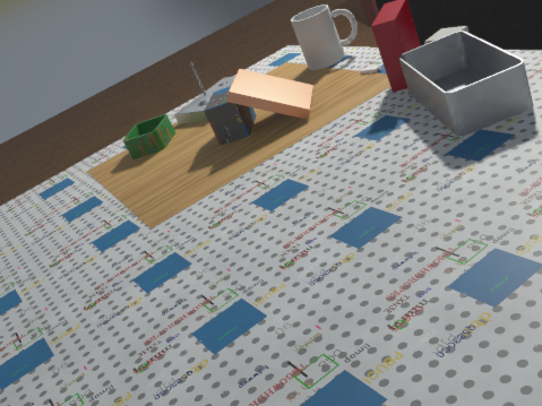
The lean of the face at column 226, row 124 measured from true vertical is 0 deg.
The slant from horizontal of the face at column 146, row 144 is 90 deg.
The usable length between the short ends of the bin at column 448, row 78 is 19 cm.
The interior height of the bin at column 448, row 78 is 5 cm.
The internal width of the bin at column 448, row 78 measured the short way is 9 cm.
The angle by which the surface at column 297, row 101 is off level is 32 deg.
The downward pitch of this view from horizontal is 25 deg.
